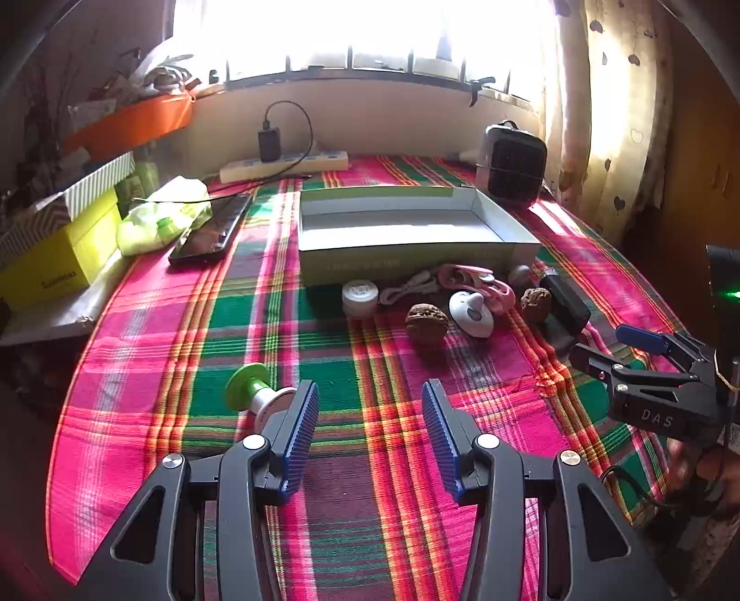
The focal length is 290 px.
The 3D distance between the green-and-white spool at column 257, row 393 and the dark phone at column 211, row 230 comes to 253 millimetres.
The 3D distance between the open green-sided box at column 407, row 258 and the charger at column 269, row 144 comes to 411 millimetres.
The 3D distance between the spot at pixel column 239, row 162 and the pale green bag at column 162, row 217 comes to 286 millimetres.
